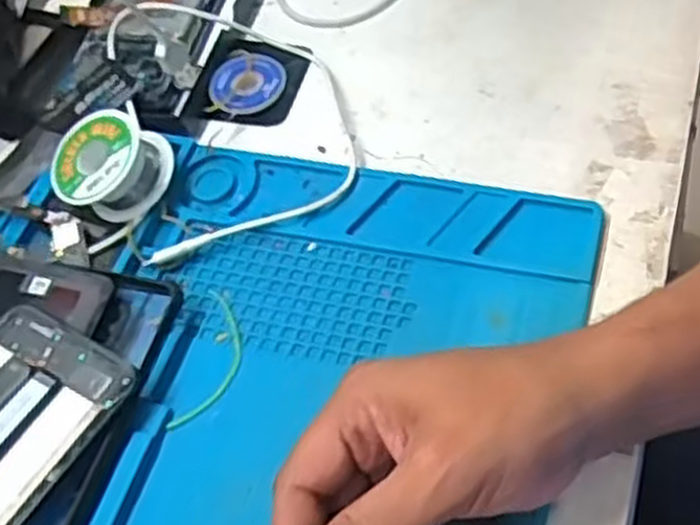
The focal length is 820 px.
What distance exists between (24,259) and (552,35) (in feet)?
1.076

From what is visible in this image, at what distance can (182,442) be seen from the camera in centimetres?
42.1

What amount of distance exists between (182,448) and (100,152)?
16.5cm

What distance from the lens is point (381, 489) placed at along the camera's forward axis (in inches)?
11.58

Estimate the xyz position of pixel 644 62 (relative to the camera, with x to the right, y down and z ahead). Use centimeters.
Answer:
(18.4, -12.6, 48.4)

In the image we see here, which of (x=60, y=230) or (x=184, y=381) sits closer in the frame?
(x=184, y=381)

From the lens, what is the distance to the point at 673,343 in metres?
0.313

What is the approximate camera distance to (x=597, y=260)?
1.380 feet

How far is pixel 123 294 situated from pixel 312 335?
10.2 cm

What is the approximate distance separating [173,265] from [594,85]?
0.264 metres

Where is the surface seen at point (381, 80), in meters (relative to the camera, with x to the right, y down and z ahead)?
(0.022, -0.117, 0.525)

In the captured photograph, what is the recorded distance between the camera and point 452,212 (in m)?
0.450

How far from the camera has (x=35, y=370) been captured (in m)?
0.424

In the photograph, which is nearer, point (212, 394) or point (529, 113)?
point (212, 394)

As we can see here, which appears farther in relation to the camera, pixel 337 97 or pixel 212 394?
pixel 337 97

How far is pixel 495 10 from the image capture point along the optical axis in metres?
0.530

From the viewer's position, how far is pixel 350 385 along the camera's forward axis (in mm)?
332

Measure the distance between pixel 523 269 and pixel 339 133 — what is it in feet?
0.481

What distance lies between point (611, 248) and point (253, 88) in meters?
0.244

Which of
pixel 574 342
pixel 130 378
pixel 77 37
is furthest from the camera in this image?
pixel 77 37

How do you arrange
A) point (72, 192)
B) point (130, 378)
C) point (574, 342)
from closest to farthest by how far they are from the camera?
point (574, 342) < point (130, 378) < point (72, 192)

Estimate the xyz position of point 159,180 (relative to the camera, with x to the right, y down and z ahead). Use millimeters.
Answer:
(-100, -47, 488)

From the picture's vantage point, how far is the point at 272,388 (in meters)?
0.424
